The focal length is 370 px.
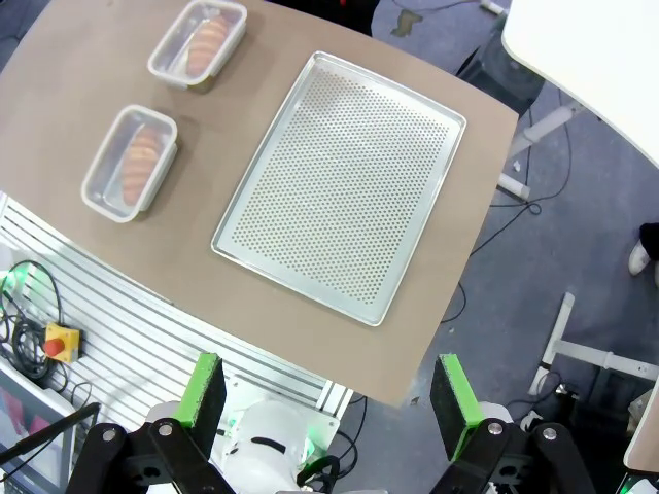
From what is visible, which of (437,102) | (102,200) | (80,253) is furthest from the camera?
(80,253)

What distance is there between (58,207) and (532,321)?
5.897 feet

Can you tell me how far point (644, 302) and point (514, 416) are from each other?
1041 mm

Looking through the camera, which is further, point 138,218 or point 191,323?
point 191,323

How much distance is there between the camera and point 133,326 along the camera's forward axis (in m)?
0.724

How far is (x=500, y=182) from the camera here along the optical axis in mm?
1520

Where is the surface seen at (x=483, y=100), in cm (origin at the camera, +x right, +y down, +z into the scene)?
(29.4, -29.7, 63.5)

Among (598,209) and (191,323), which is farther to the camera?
(598,209)

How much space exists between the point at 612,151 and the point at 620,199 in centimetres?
27.0

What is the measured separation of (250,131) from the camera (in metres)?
0.614

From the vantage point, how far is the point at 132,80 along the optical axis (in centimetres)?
61.2

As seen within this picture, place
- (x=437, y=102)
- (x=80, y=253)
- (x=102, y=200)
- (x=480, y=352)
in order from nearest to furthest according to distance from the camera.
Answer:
(x=102, y=200), (x=437, y=102), (x=80, y=253), (x=480, y=352)

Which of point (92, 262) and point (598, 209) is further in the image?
point (598, 209)

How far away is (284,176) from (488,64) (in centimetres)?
100.2

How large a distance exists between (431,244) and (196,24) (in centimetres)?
62.2

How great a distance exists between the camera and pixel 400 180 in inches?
24.32

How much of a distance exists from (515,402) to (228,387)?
1.408 meters

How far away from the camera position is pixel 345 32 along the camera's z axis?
632 mm

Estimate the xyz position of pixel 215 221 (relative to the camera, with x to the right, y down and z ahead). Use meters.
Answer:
(-0.192, -0.055, 0.604)

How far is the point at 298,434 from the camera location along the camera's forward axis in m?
0.648

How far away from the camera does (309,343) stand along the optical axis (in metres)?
0.599

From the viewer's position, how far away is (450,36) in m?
1.585

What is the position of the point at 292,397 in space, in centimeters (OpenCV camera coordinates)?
(-7.7, 29.4, 72.7)
